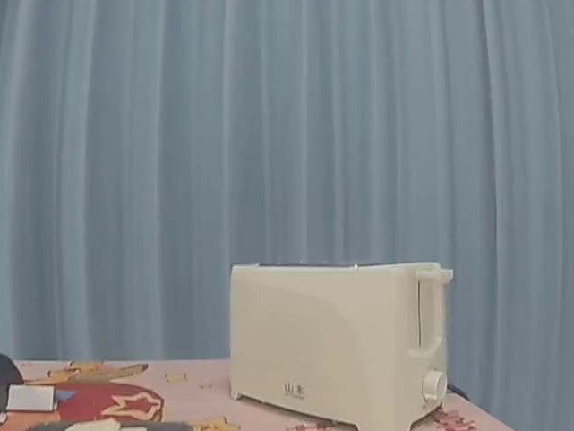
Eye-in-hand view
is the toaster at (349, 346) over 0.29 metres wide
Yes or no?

no

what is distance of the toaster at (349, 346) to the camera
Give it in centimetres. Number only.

42

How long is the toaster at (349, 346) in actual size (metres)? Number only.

0.23

